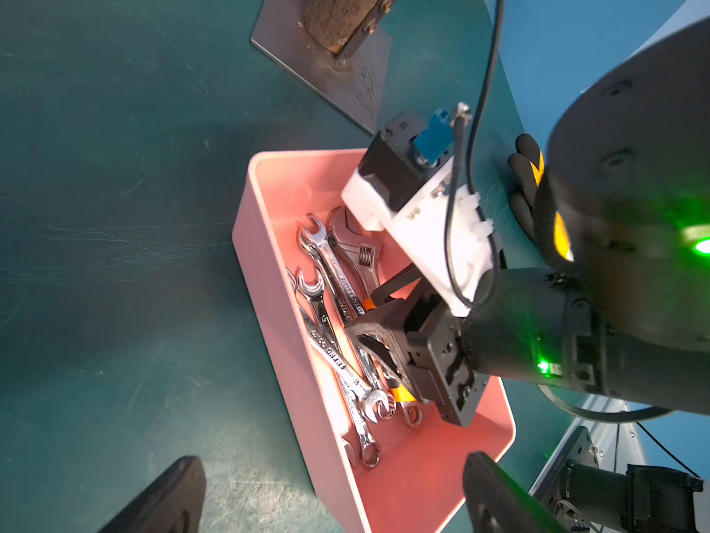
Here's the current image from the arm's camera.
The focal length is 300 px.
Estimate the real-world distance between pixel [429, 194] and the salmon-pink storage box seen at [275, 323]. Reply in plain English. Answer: The real-world distance between pixel [429, 194] and the salmon-pink storage box seen at [275, 323] is approximately 4.6 in.
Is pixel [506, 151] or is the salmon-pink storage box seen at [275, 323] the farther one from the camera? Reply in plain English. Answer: Between pixel [506, 151] and the salmon-pink storage box seen at [275, 323], the one lying at greater depth is pixel [506, 151].
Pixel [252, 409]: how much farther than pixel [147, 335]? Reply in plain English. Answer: Relative to the camera, pixel [252, 409] is deeper than pixel [147, 335] by 1.1 in.
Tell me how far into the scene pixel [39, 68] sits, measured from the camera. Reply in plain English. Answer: Measured from the camera, pixel [39, 68] is 6.6 in away.
